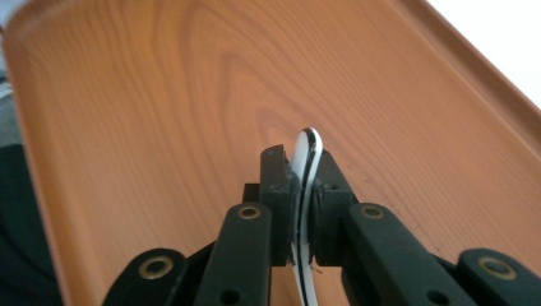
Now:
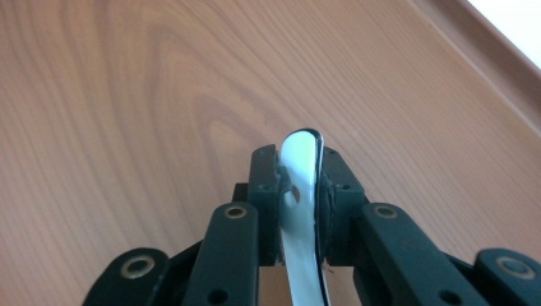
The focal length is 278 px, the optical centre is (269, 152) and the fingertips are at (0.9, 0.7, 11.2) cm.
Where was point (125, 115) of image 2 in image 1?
[201, 120]
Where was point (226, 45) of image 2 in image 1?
[282, 70]
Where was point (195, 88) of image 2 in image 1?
[257, 102]
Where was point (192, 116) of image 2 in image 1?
[254, 123]
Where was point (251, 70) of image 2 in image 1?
[301, 90]
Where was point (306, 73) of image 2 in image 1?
[345, 94]
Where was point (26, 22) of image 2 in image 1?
[125, 47]
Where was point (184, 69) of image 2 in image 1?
[248, 87]
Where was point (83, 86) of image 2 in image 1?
[169, 96]
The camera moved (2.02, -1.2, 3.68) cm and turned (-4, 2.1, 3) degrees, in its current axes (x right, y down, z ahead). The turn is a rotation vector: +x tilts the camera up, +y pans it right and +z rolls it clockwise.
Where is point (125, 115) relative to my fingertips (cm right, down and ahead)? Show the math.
Same point in image 1: (201, 120)
Lens distortion: small
Without the rotation = (201, 120) rotated by (4, -2.1, -3) degrees = (187, 104)
Parallax in x = 187 - 125 = 62 px
Pixels from centre = 187 - 269 = -82 px
Depth = (focal length × move right - pixels from centre × move ahead) / parallax = (278 × 2.02 - (-82) × 3.68) / 62 = (561.56 - (-301.76)) / 62 = 863.32 / 62 = 13.9 cm
Right of the camera = (x - centre x) × depth / focal length = (125 - 269) × 13.9 / 278 = -7.2 cm
Down from the camera = (y - centre y) × depth / focal length = (115 - 152) × 13.9 / 278 = -1.9 cm
From the fingertips = (right, down, depth) - fingertips = (-7.2, -1.9, 13.9) - (0.9, 0.7, 11.2) = (-8.1, -2.6, 2.7) cm
Would closing now pinch that exact spot? no
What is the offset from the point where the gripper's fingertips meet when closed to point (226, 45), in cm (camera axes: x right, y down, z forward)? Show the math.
Same point in image 1: (282, 70)
Lens distortion: small
Without the rotation = (282, 70) rotated by (4, -2.1, -3) degrees = (267, 48)
Parallax in x = 267 - 226 = 41 px
Pixels from centre = 267 - 269 = -2 px
Depth = (focal length × move right - pixels from centre × move ahead) / parallax = (278 × 2.02 - (-2) × 3.68) / 41 = (561.56 - (-7.36)) / 41 = 568.92 / 41 = 13.9 cm
Right of the camera = (x - centre x) × depth / focal length = (226 - 269) × 13.9 / 278 = -2.2 cm
Down from the camera = (y - centre y) × depth / focal length = (45 - 152) × 13.9 / 278 = -5.3 cm
From the fingertips = (right, down, depth) - fingertips = (-2.2, -5.3, 13.9) - (0.9, 0.7, 11.2) = (-3.1, -6.0, 2.7) cm
Would closing now pinch that exact spot? no
